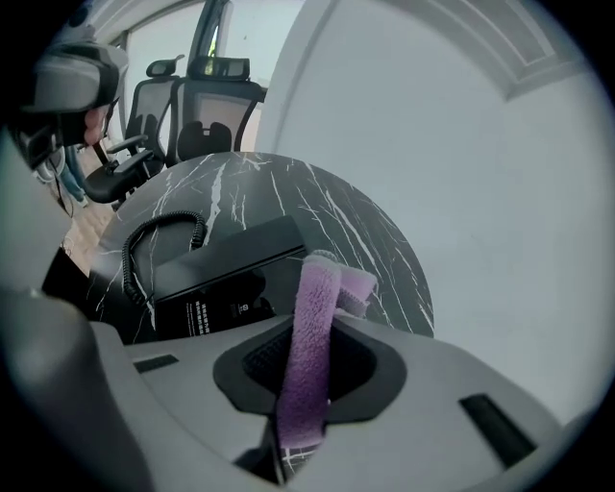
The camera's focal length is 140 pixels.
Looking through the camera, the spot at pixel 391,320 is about 25.1 cm away.
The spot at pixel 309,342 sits 8.0 cm from the camera.
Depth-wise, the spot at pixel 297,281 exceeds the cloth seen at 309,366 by 5.6 cm.
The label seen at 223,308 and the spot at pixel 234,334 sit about 6.6 cm from each other.
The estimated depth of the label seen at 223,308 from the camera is 11.8 cm.
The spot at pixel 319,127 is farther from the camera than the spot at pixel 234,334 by 54.8 cm.
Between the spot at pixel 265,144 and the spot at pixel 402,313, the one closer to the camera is the spot at pixel 402,313.
